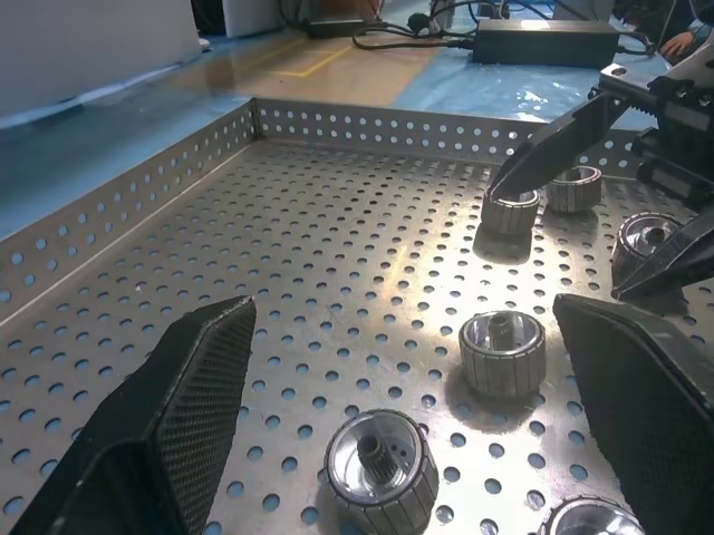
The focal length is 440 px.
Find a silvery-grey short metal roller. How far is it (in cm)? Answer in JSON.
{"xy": [502, 342], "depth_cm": 18.5}
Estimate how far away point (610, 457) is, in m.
0.079
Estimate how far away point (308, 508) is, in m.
0.152
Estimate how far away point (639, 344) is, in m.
0.072
